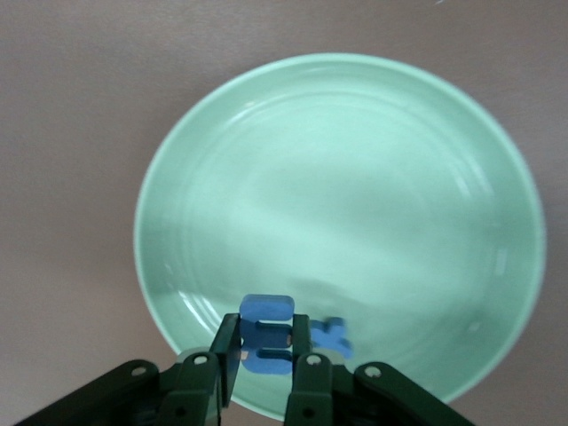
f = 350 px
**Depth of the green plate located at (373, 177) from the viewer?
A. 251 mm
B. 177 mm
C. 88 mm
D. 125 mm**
B

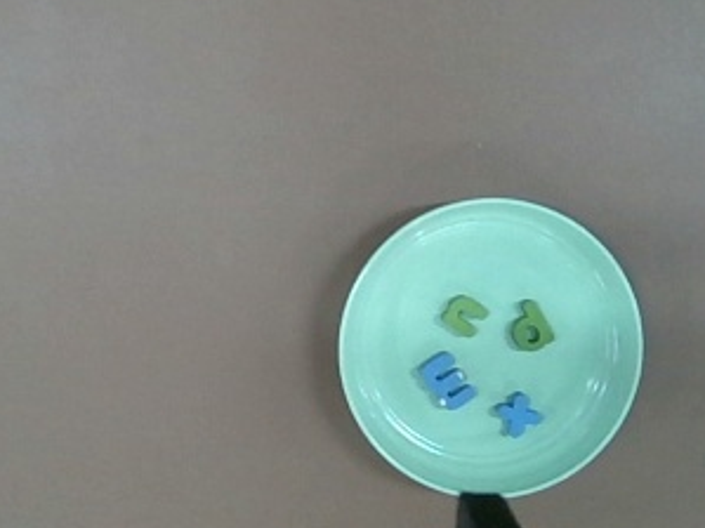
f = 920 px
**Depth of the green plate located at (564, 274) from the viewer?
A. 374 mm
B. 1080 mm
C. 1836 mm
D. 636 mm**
D

